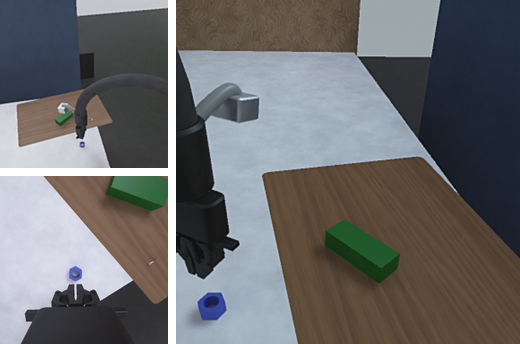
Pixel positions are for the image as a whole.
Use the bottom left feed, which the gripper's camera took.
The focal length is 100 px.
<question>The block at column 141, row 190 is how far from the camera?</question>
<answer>16.2 centimeters</answer>
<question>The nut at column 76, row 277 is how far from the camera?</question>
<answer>19.9 centimeters</answer>
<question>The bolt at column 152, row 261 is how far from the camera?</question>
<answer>21.6 centimeters</answer>
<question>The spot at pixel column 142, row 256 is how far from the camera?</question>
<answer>21.5 centimeters</answer>
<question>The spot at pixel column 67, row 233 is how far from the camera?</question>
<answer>18.6 centimeters</answer>
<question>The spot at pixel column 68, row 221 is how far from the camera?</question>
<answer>18.2 centimeters</answer>
